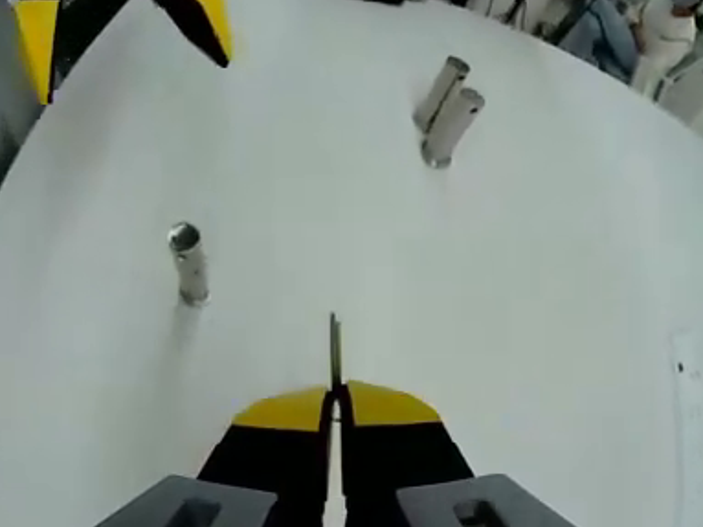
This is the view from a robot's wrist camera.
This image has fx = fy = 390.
In this photo, of the spot at pixel column 186, row 52 and the spot at pixel column 490, row 412, the more distant one is the spot at pixel column 186, row 52.
From the lens, the spot at pixel column 446, row 50 is about 36.9cm away.
Depth comparison of the spot at pixel column 259, row 87 and the spot at pixel column 300, row 219: the farther is the spot at pixel column 259, row 87.
The front-to-back separation from the spot at pixel column 96, row 164 back to the spot at pixel column 582, row 355 is 4.1cm.
